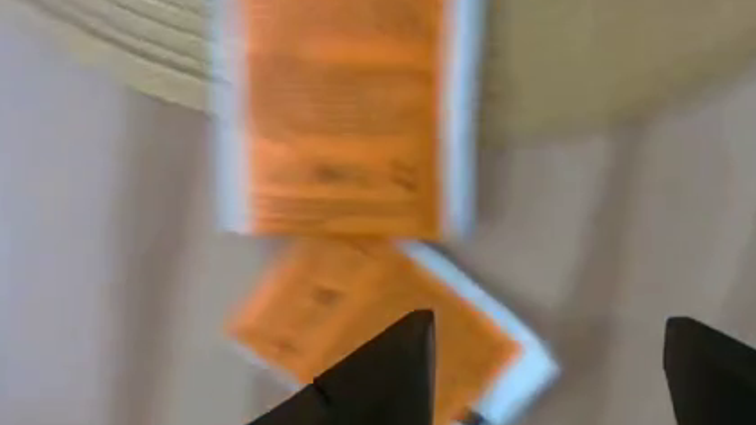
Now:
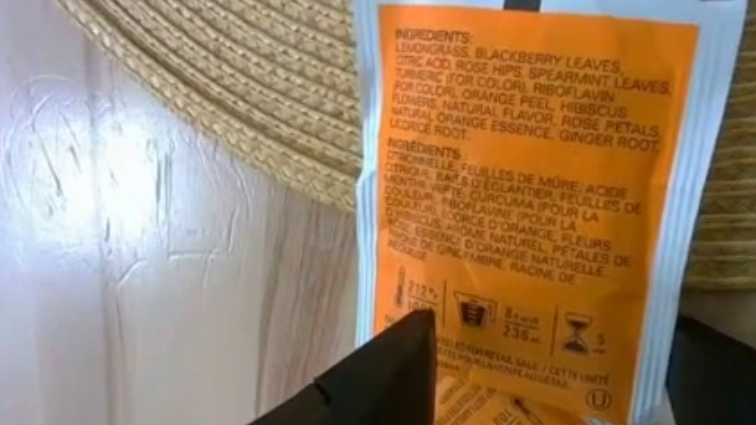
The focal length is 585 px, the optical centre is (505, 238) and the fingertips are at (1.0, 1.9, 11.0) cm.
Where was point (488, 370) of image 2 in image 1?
[334, 217]
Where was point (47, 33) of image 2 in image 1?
out of view
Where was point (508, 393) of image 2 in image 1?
[350, 236]
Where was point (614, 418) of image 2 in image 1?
[427, 234]
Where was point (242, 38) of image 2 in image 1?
out of view
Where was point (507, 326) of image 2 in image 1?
[348, 179]
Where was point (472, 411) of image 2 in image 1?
[324, 259]
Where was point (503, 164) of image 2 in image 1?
[335, 65]
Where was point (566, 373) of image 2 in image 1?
[392, 207]
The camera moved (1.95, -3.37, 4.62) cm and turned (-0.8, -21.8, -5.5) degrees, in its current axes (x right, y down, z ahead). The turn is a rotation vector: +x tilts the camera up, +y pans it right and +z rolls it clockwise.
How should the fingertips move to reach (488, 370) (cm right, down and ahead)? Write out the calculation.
In image 1: (334, 217)
Lens distortion: small
Corrected for the turn = (334, 217) rotated by (0.8, 21.8, 5.5) degrees = (564, 204)
Parallax in y = 204 - 370 = -166 px
Pixels from centre = 204 - 238 = -34 px
Depth = (focal length * move down - pixels from centre * move ahead) / parallax = (585 * (-3.37) - (-34) * 4.62) / (-166) = (-1971.45 - (-157.08)) / (-166) = -1814.37 / (-166) = 10.9 cm
Right of the camera = (x - centre x) * depth / focal length = (488 - 505) * 10.9 / 585 = -0.3 cm
Down from the camera = (y - centre y) * depth / focal length = (370 - 238) * 10.9 / 585 = 2.5 cm
Offset = (right, down, depth) - fingertips = (-0.3, 2.5, 10.9) - (1.0, 1.9, 11.0) = (-1.3, 0.6, -0.1) cm
Would closing now pinch that exact spot? yes
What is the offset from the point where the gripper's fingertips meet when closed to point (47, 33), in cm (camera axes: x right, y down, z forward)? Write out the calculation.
In image 1: out of view, so can't triangulate
Depth by eye ~ 13.8 cm
Right of the camera ~ -11.0 cm
Down from the camera ~ -4.9 cm
Offset = (right, down, depth) - fingertips = (-11.0, -4.9, 13.8) - (1.0, 1.9, 11.0) = (-12.0, -6.8, 2.8) cm
Would closing now pinch that exact spot? no
